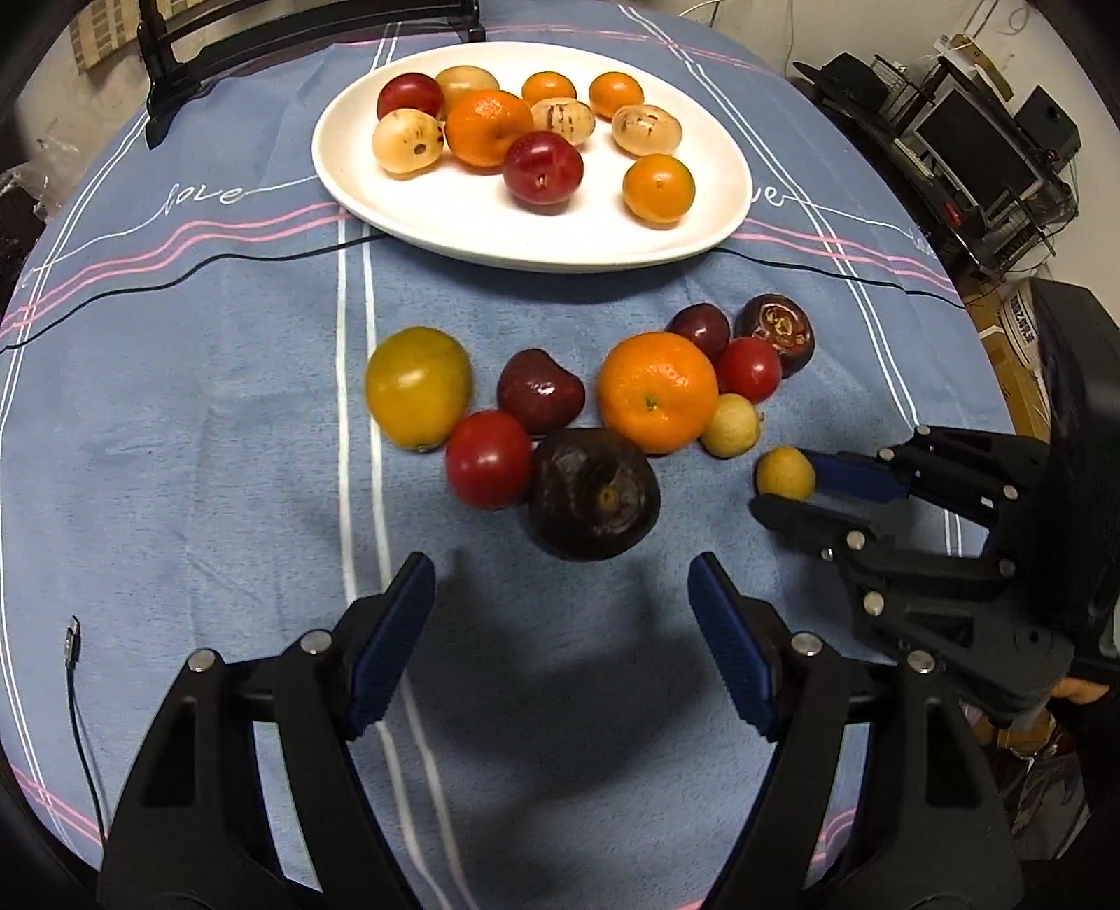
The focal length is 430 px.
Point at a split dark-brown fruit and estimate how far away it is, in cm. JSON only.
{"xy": [593, 484], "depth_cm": 13.4}
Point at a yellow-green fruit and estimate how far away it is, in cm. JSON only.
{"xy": [418, 374], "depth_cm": 13.0}
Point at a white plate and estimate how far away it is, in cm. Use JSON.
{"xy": [449, 210], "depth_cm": 18.4}
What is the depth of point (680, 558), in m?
0.154
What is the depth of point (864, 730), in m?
0.137
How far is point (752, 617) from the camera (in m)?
0.082
